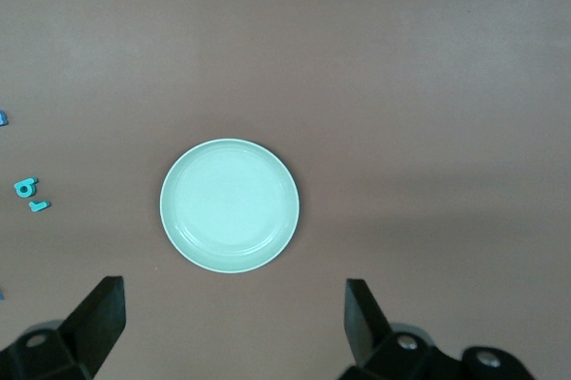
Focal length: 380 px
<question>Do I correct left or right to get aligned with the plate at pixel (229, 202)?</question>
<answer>left</answer>
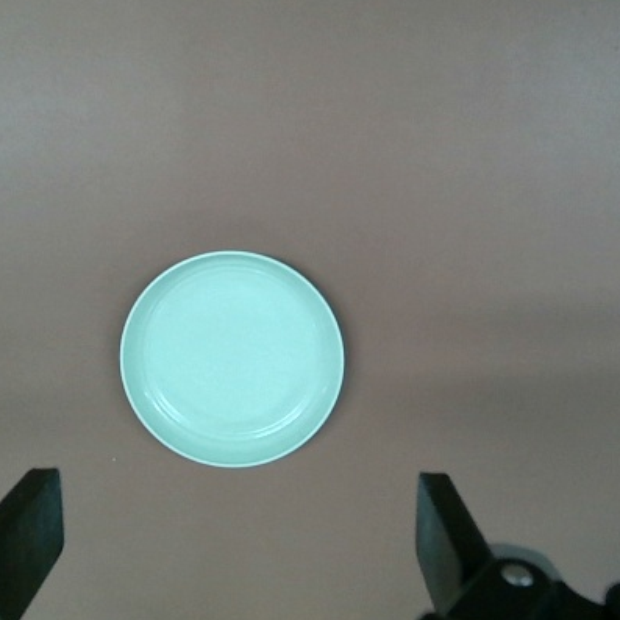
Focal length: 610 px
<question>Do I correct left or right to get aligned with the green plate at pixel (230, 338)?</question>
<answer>left</answer>
